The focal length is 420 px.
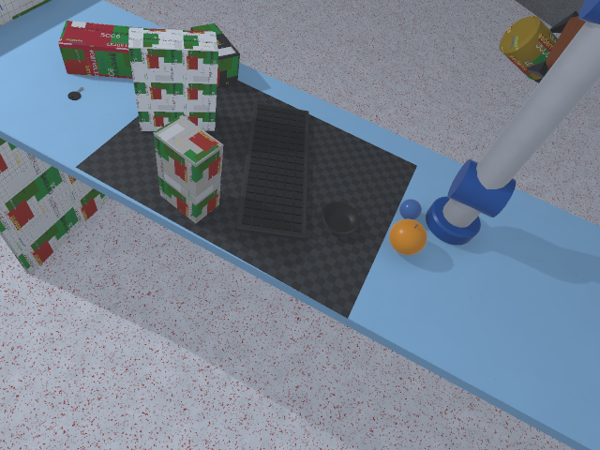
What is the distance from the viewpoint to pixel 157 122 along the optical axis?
0.84 m

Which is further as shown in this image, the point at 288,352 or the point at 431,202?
the point at 288,352

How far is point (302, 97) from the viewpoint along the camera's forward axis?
1.02 m

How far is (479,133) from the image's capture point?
2511 mm

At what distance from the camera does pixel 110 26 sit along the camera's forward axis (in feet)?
2.99

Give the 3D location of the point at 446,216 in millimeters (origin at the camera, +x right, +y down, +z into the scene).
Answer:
(286, -17, 831)

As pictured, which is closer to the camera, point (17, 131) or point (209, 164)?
point (209, 164)

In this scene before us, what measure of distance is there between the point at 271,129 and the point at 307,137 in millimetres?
80

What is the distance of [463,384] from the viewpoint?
0.70 metres

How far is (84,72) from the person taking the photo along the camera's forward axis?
2.986 feet

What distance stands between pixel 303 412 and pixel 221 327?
40.9 cm

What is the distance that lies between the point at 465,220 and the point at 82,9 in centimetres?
106.9

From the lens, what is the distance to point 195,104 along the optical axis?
82.6 centimetres

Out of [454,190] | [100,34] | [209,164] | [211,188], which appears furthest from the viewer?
[100,34]

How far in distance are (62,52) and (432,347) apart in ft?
3.10

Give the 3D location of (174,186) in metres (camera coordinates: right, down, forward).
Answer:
(-0.218, -0.067, 0.710)

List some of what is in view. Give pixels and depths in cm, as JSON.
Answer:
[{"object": "jar", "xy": [528, 44], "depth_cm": 83.3}, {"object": "box", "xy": [174, 76], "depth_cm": 76.4}]

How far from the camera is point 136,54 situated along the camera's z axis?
2.336 ft
